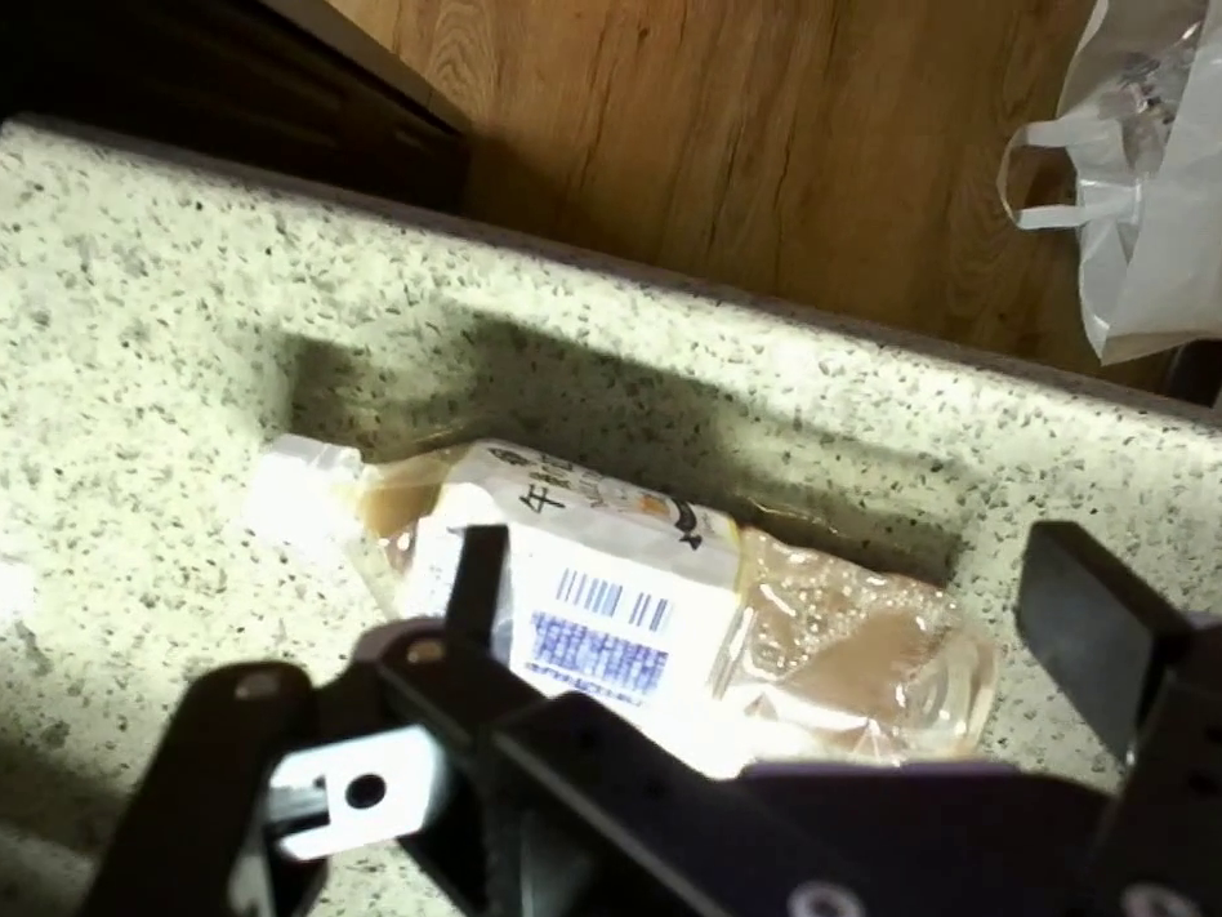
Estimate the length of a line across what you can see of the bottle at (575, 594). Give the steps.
True size ≈ 23.9 cm
Opposite edges: (252, 482), (978, 734)
Apparent size = √((978 − 252)² + (734 − 482)²) = 768 px
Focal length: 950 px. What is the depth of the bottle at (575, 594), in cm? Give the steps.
Distance from the camera = focal length × true size / apparent size = 950 × 23.9 / 768 = 29.6 cm
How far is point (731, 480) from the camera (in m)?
0.313
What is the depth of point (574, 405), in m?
0.311
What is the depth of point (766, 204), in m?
1.105
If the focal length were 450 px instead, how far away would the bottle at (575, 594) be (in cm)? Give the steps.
Distance from the camera = focal length × true size / apparent size = 450 × 23.9 / 768 = 14.0 cm
